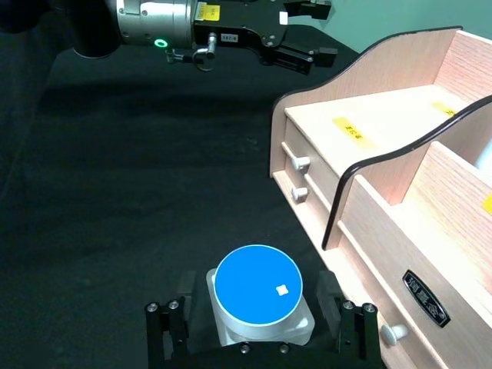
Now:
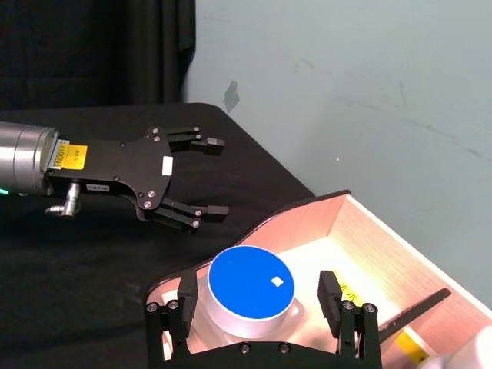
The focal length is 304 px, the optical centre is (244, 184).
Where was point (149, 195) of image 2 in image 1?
[271, 37]
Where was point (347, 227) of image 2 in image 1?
[457, 62]
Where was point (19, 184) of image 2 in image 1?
[175, 32]
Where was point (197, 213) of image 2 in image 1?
[310, 52]
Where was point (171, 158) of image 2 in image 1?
[286, 13]
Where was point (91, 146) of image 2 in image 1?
[223, 5]
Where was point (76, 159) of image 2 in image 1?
[213, 14]
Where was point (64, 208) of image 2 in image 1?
[207, 49]
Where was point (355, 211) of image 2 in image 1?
[468, 40]
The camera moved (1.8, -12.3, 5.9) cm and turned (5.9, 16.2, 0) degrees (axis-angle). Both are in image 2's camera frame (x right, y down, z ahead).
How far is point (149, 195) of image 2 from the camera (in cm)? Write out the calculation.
In image 1: (271, 37)
Lens distortion: small
Without the rotation = (271, 37) rotated by (-5.9, -16.2, 0) degrees = (185, 72)
Parallax in y = 72 - 195 = -123 px
Pixels from centre = 72 - 184 = -112 px
Depth = (focal length * move down - pixels from centre * move ahead) / parallax = (304 * (-12.3) - (-112) * 5.9) / (-123) = (-3739.2 - (-660.8)) / (-123) = -3078.4 / (-123) = 25.0 cm
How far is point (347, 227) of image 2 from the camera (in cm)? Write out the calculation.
In image 1: (457, 62)
Lens distortion: small
Without the rotation = (457, 62) rotated by (-5.9, -16.2, 0) degrees = (343, 111)
Parallax in y = 111 - 227 = -116 px
Pixels from centre = 111 - 184 = -73 px
Depth = (focal length * move down - pixels from centre * move ahead) / parallax = (304 * (-12.3) - (-73) * 5.9) / (-116) = (-3739.2 - (-430.7)) / (-116) = -3308.5 / (-116) = 28.5 cm
